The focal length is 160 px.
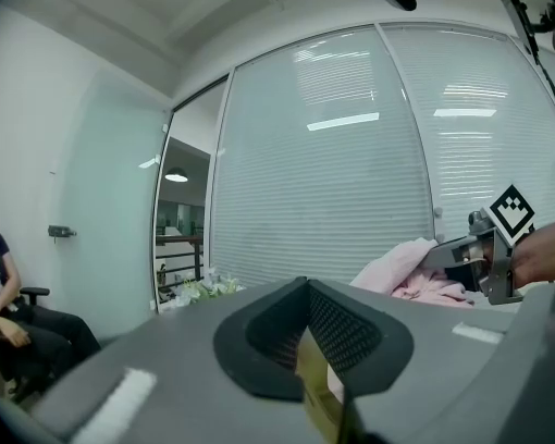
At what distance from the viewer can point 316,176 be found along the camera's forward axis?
701mm

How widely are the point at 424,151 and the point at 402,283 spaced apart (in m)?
0.633

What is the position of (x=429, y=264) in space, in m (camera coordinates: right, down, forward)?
(0.202, 0.067, 0.168)

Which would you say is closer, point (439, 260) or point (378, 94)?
point (439, 260)

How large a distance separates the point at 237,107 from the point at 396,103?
3.158 feet

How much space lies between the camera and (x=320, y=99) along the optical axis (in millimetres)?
695

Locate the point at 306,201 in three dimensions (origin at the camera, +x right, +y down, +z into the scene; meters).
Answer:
(0.127, -0.089, 0.720)

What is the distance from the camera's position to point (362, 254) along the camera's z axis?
60.5cm

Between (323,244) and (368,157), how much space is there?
1.393ft

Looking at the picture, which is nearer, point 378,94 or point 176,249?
point 378,94

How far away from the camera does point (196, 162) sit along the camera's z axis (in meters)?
2.286

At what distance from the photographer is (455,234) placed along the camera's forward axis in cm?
42.7

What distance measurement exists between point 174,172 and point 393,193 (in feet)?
8.224

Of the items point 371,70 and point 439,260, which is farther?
point 371,70

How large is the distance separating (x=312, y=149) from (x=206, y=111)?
2055mm

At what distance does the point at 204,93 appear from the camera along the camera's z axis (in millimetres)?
1279

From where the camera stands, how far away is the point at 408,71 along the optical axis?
0.464 meters

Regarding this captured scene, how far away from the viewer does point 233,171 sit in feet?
3.007

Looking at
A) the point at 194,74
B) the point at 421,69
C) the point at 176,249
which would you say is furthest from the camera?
the point at 176,249

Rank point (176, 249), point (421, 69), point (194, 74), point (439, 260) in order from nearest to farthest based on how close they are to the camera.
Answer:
point (439, 260) → point (421, 69) → point (194, 74) → point (176, 249)

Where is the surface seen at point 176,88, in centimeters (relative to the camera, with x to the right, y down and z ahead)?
(-130.2, -154.9, 149.8)

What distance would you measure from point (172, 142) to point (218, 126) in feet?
4.216

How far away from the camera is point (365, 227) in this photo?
603 millimetres
